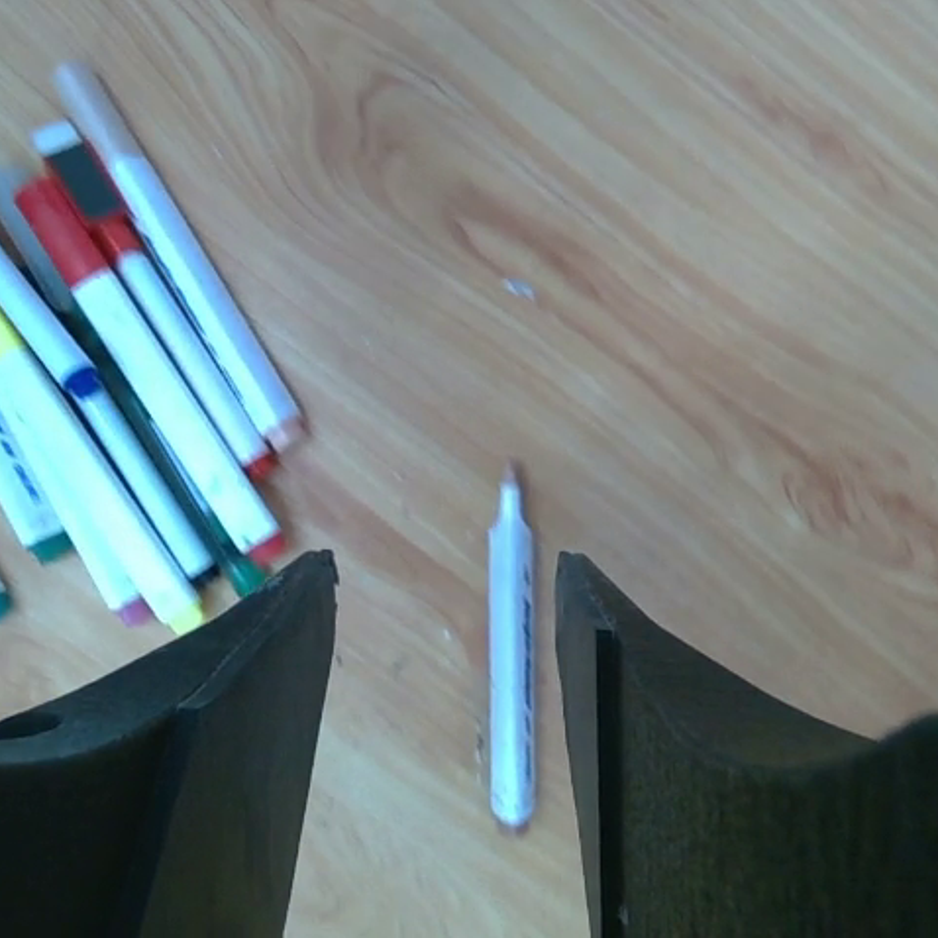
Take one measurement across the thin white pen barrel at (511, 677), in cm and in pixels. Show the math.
Actual span ≈ 11.0 cm
Edge pixels: (511, 466), (511, 829)
Apparent span = 829 − 466 = 363 px
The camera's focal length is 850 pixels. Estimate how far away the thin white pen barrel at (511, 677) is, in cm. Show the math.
Depth = focal length × actual span / apparent span = 850 × 11.0 / 363 = 25.8 cm
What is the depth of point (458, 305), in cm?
24.9
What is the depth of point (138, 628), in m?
0.26
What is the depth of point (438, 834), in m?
0.26
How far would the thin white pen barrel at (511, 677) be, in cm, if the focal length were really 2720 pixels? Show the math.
Depth = focal length × actual span / apparent span = 2720 × 11.0 / 363 = 82.4 cm
